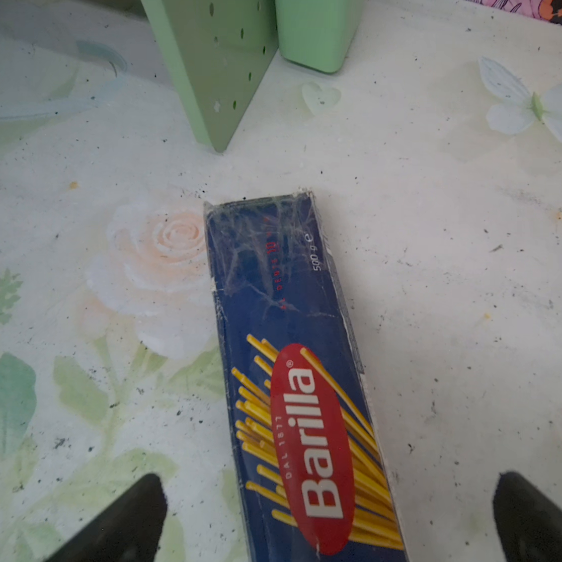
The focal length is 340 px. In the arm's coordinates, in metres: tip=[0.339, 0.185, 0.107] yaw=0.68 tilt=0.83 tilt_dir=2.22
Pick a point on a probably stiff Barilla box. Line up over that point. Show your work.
Probably stiff Barilla box: at (275, 272)
Going straight down, the gripper lands at: (321, 472)
Gap right in the picture ≈ -0.025 m
Gap up in the picture ≈ 0.091 m
Picture right, in the arm's axes = (cos(yaw), sin(yaw)) = (cos(0.68), sin(0.68)) = (0.778, 0.629)
Picture up, in the arm's axes = (-sin(yaw), cos(yaw)) = (-0.629, 0.778)
Move = gap right × picture right + gap up × picture up = -0.025 × (0.778, 0.629) + 0.091 × (-0.629, 0.778) = (-0.077, 0.055) m
New position = tip + move = (0.339, 0.185) + (-0.077, 0.055) = (0.262, 0.240) m
Length of the move = √((-0.077)² + 0.055²) = 0.095 m
Lined up before the move (within 0.02 m)? 0.095 ≥ 0.02, so no
